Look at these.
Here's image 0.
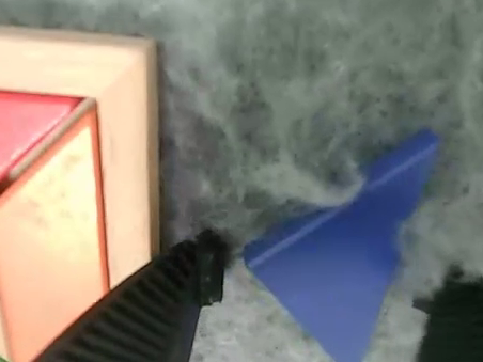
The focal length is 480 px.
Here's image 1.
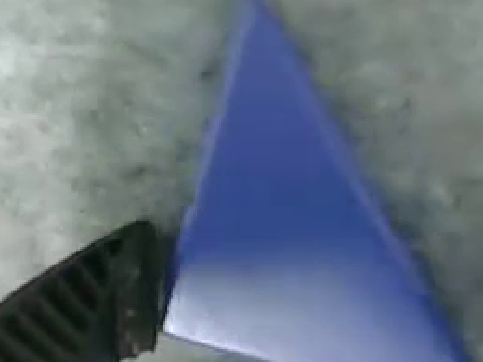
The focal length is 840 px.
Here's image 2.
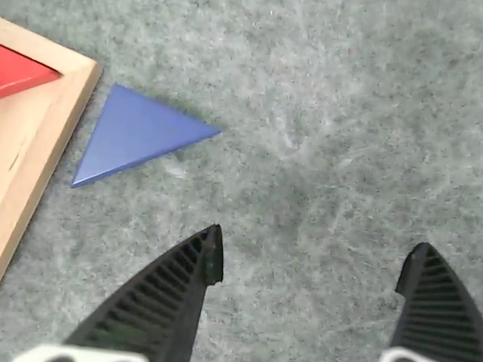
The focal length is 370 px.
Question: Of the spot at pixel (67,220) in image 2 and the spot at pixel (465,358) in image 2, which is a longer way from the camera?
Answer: spot at pixel (67,220) in image 2

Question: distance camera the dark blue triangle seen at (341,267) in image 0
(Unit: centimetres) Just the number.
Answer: 11.6

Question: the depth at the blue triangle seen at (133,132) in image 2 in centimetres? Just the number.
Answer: 16.2

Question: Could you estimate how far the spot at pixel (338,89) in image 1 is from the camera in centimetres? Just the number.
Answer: 11.1

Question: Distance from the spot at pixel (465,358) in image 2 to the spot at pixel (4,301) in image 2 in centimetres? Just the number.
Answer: 17.6

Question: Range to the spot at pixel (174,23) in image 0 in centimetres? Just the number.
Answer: 9.6

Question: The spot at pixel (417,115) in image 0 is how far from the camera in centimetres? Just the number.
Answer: 10.3

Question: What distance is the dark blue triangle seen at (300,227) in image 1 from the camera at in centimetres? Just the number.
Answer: 11.1

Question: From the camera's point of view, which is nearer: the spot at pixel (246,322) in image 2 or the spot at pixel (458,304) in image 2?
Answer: spot at pixel (458,304) in image 2

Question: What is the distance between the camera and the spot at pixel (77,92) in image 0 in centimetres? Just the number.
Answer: 9.3

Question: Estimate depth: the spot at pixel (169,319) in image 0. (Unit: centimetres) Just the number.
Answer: 9.6

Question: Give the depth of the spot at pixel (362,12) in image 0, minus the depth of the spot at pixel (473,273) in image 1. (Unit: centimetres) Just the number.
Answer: -2.6

